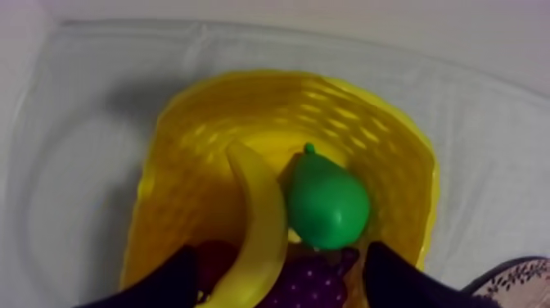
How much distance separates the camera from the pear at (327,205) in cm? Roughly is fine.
From the viewpoint of this photo, the pear at (327,205) is 22 cm away.
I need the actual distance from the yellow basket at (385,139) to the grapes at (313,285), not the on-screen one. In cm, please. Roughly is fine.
Measured in 3D, the distance from the yellow basket at (385,139) to the grapes at (313,285) is 11 cm.
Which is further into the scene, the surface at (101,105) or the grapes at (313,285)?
Of the surface at (101,105) and the grapes at (313,285), the more distant from the viewpoint is the surface at (101,105).
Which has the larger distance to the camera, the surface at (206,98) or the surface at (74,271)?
For the surface at (206,98) versus the surface at (74,271), the deeper object is the surface at (74,271).
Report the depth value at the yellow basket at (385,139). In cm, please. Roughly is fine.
Relative to the camera, the yellow basket at (385,139) sits at a depth of 20 cm.
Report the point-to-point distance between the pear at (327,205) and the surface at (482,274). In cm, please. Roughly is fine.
The estimated distance from the surface at (482,274) to the pear at (327,205) is 20 cm.
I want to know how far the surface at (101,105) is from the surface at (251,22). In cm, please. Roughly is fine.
In the real scene, the surface at (101,105) and the surface at (251,22) are separated by 18 cm, point to point.
